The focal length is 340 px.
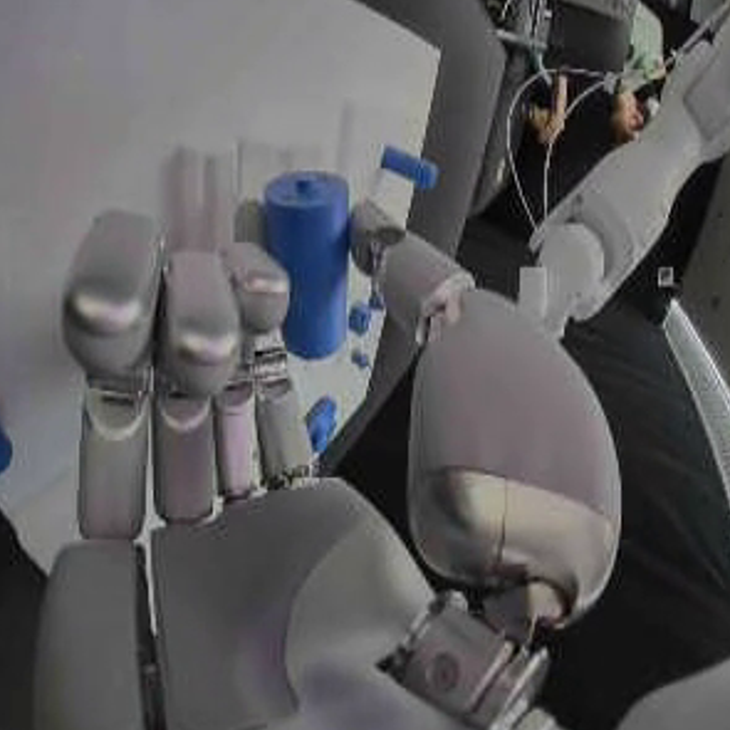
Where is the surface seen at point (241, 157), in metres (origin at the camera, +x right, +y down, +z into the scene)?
(-0.056, -0.076, 0.131)

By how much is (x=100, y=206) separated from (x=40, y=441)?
0.086 meters

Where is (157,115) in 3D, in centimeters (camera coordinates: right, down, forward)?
(-7.5, -7.1, 8.9)

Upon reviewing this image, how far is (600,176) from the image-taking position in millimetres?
349

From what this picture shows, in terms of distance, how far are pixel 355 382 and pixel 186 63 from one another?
0.350 meters

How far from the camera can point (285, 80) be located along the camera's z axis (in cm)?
13.1

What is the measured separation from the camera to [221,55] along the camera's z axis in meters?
0.098

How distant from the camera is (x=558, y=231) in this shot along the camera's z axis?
363 mm

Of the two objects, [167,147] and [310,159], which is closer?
[167,147]

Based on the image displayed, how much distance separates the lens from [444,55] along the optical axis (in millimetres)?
274

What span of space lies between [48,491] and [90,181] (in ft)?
0.381

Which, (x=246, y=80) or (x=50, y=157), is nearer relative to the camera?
(x=50, y=157)

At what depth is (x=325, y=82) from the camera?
0.155 metres

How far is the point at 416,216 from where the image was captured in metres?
0.378

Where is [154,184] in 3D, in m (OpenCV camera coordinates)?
(-0.081, -0.054, 0.101)

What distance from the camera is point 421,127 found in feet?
0.946

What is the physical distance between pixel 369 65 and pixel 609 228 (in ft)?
1.151

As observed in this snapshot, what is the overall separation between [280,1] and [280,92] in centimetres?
3.7

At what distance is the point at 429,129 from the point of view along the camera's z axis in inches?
12.26

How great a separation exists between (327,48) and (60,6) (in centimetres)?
13.6

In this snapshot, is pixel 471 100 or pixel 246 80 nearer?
pixel 246 80

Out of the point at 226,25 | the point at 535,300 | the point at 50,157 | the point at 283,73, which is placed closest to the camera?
the point at 50,157

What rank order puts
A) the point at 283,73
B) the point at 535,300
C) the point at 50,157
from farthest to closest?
the point at 535,300 → the point at 283,73 → the point at 50,157
